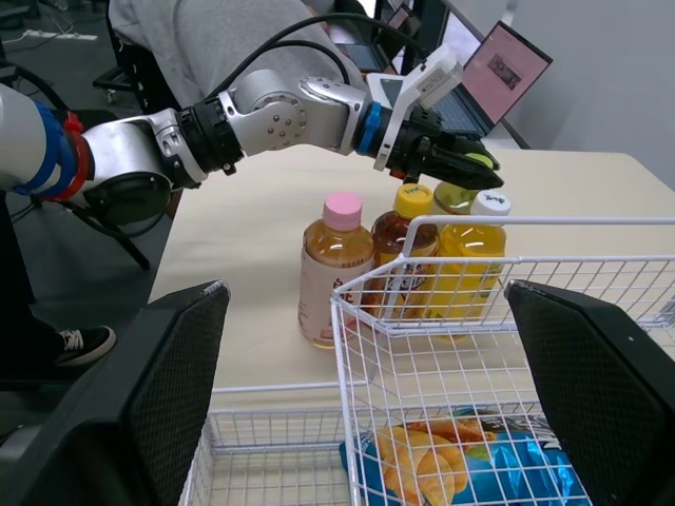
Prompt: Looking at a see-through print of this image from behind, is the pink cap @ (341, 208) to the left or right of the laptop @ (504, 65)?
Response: right

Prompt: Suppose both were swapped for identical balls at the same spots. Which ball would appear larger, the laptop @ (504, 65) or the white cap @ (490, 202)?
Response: the white cap

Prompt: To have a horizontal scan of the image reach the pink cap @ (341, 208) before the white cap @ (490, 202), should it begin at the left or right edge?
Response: left

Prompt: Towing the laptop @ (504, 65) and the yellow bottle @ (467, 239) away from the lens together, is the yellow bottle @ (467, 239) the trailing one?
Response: yes

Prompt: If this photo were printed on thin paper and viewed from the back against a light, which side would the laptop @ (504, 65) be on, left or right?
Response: left

